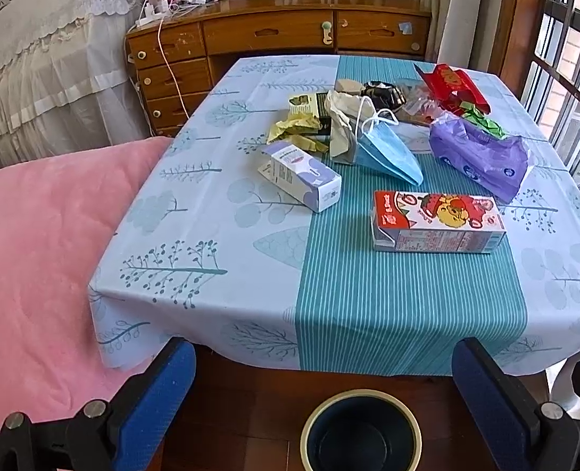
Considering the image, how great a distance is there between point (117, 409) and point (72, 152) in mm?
1723

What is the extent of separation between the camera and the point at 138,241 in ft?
1.180

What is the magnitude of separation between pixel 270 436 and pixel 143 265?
670mm

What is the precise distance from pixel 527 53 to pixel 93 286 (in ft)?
3.762

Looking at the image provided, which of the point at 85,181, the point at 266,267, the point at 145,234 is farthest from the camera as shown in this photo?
the point at 85,181

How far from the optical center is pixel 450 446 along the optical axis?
677mm

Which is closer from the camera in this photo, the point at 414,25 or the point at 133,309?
the point at 133,309

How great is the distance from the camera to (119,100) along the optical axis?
122.8 centimetres

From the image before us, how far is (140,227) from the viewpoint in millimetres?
374

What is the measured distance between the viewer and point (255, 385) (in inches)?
33.96

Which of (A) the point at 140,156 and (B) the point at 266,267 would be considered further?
(A) the point at 140,156

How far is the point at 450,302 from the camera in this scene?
27.4 cm

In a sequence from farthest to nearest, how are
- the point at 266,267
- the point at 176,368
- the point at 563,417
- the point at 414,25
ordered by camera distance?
1. the point at 414,25
2. the point at 266,267
3. the point at 176,368
4. the point at 563,417

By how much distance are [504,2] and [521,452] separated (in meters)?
1.081

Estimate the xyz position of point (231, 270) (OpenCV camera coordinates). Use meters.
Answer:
(-0.058, 0.034, 0.321)

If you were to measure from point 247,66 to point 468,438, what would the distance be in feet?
3.678

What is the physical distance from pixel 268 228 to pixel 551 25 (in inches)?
37.77

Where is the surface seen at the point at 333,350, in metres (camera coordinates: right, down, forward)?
(0.043, 0.116, 0.316)

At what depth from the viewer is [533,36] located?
619 millimetres

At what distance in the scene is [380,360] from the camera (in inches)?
12.71

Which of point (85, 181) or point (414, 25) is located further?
point (414, 25)

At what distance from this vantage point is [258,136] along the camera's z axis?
0.475 meters

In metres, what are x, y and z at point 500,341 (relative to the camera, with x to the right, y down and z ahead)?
(0.209, 0.105, 0.267)
